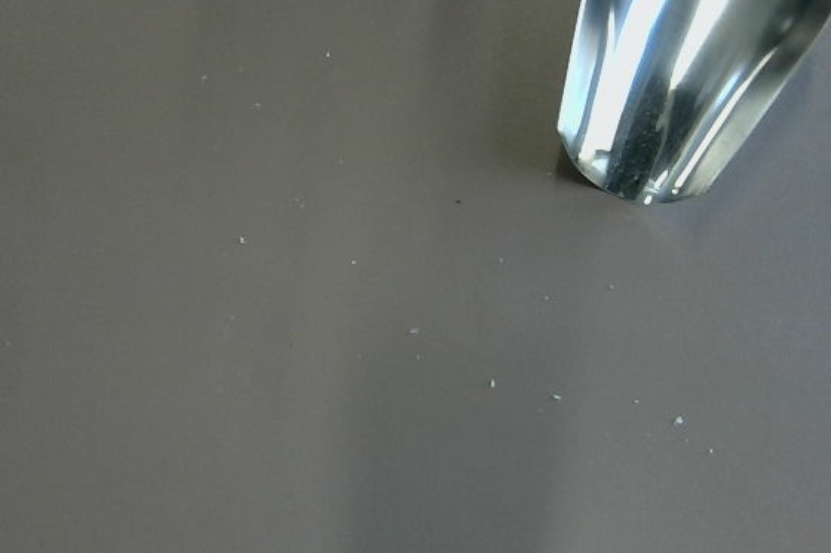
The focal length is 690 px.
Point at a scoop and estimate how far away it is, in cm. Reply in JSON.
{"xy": [707, 24], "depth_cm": 28.5}
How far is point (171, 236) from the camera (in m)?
0.34
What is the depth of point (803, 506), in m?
0.28
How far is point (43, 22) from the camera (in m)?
0.36
